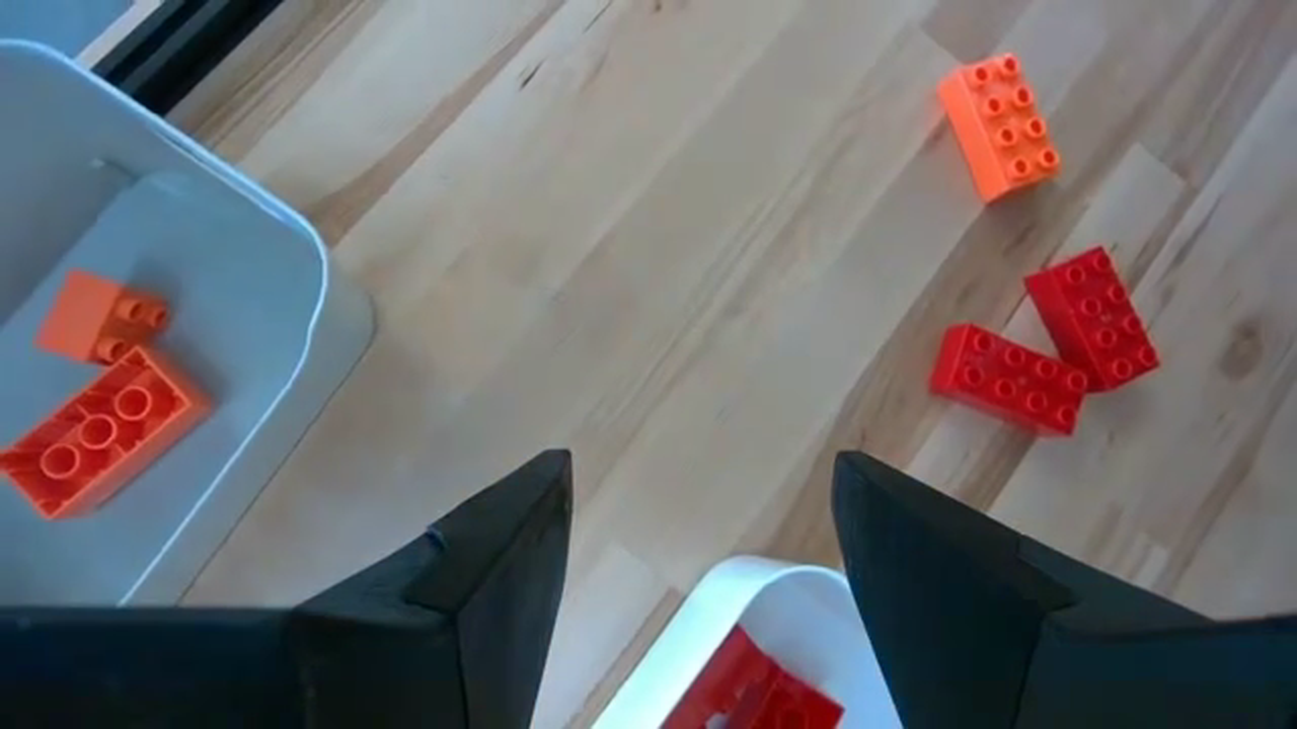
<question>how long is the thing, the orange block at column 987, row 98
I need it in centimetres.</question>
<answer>6</answer>
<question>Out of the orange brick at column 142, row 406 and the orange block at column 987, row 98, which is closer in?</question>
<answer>orange brick</answer>
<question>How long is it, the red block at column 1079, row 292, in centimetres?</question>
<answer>6</answer>
